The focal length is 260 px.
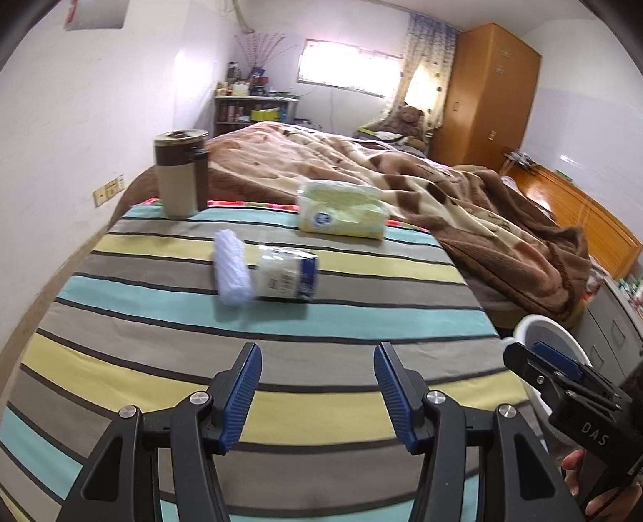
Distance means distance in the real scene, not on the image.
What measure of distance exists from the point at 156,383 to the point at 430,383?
0.805ft

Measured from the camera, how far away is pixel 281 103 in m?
1.994

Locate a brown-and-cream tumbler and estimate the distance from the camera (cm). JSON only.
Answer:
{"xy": [181, 172], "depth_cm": 30.9}

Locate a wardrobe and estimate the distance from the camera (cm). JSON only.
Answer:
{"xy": [485, 97], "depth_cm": 140.7}

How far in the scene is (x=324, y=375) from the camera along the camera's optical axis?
0.203 meters

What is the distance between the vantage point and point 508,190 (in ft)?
3.048

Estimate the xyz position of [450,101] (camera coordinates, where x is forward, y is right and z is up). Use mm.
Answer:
(1916, 1243, 1587)

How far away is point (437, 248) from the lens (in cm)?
43.1

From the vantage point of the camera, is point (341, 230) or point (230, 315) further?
point (341, 230)

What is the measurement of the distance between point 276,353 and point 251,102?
250.6cm

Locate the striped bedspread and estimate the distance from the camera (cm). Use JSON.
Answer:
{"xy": [364, 321], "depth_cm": 26.1}

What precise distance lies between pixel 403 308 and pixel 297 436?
0.190m

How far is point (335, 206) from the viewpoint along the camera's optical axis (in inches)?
15.44

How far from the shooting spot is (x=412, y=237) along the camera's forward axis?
44.3 centimetres

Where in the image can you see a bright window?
(344,68)

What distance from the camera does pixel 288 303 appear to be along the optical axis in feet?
0.864

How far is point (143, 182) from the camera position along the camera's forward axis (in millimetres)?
527

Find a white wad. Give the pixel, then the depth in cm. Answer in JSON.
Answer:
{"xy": [231, 268], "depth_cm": 24.8}

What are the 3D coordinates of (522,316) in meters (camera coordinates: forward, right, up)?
(0.567, 0.592, -0.149)

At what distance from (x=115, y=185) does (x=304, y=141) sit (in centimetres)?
104.8

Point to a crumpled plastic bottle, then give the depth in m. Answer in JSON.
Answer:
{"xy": [287, 276], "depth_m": 0.239}

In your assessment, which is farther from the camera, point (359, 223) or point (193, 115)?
point (193, 115)

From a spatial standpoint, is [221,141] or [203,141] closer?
[203,141]
